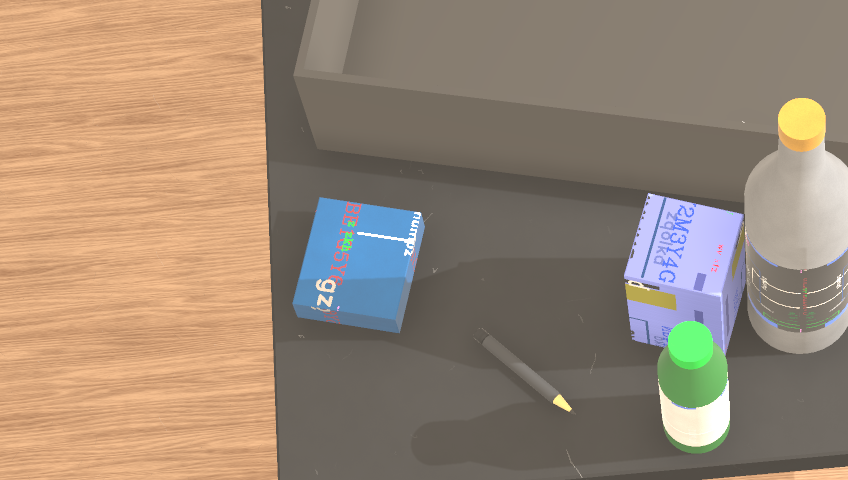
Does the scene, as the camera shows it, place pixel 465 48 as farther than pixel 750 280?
Yes

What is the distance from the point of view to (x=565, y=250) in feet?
7.037

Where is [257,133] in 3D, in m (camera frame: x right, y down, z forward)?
(-0.178, -0.114, 3.078)

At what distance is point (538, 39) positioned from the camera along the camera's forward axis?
2.218 meters

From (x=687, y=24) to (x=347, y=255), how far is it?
0.322m

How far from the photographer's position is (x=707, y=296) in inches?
78.47

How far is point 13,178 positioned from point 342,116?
1019 millimetres

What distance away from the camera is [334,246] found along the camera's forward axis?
7.014ft

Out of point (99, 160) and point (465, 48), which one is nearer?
point (465, 48)

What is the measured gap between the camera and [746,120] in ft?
7.117

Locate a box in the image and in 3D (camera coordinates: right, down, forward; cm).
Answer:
[359, 265], at (-4.8, 1.9, 212.9)

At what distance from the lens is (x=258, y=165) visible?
3062mm

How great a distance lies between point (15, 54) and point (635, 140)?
1.232 metres

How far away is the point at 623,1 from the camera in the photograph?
7.296ft

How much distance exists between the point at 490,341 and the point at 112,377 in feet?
3.102

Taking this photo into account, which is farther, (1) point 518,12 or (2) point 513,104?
(1) point 518,12

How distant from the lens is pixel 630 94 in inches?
86.21

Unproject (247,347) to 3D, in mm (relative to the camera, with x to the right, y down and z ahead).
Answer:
(-182, 111, 2975)
